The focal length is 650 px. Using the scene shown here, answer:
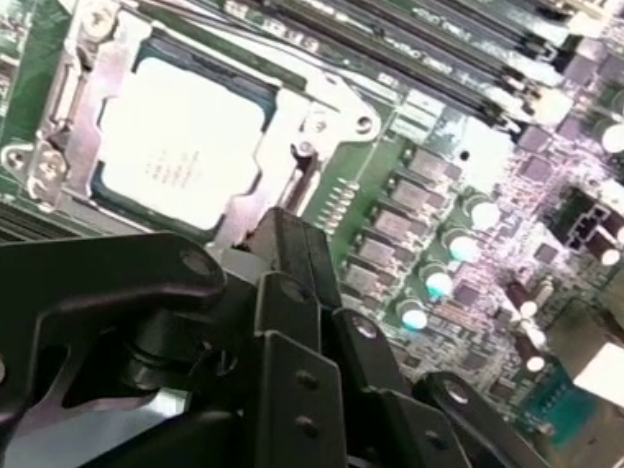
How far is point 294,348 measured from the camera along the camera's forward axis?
10.1 centimetres

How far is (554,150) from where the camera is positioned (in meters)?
0.207

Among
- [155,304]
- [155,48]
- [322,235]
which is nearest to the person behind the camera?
[155,304]

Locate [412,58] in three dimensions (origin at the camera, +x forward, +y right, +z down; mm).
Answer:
(193, 28, -49)

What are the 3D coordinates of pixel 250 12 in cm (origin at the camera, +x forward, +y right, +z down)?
(18.7, -1.8, -6.2)

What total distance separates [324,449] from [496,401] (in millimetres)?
179

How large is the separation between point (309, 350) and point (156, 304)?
0.084 ft

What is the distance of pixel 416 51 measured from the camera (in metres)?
0.193

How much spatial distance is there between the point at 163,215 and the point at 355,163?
0.205ft

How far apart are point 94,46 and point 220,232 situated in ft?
0.217

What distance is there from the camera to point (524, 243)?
219 mm

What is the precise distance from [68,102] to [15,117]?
0.021 meters

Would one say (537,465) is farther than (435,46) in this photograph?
No

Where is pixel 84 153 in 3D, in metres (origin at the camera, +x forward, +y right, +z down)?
(0.195, -0.070, -0.025)

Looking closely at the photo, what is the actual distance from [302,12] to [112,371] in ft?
0.397

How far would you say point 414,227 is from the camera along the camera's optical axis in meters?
0.215

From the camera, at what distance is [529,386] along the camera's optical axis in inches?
9.48

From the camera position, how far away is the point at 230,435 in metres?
0.085

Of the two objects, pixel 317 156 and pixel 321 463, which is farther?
pixel 317 156

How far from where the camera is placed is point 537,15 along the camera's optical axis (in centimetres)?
18.8

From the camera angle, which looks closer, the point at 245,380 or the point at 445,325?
the point at 245,380

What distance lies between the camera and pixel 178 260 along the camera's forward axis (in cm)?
11.1

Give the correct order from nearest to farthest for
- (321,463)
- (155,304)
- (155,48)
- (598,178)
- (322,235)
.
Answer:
(321,463) < (155,304) < (322,235) < (155,48) < (598,178)
